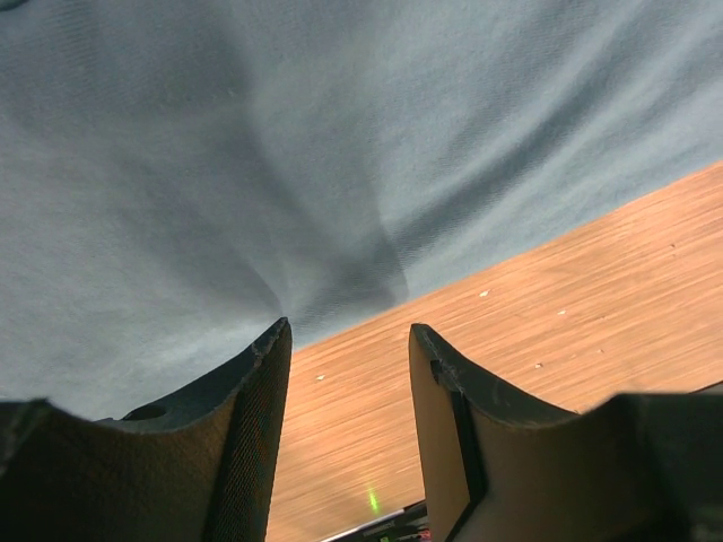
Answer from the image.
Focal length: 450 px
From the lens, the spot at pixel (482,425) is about 6.4 cm away.
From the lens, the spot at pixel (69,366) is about 15.0 cm away.
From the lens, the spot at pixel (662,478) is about 3.3 cm away.
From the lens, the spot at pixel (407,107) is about 11.5 cm away.
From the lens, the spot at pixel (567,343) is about 25.6 cm away.
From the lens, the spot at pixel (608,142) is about 14.4 cm away.
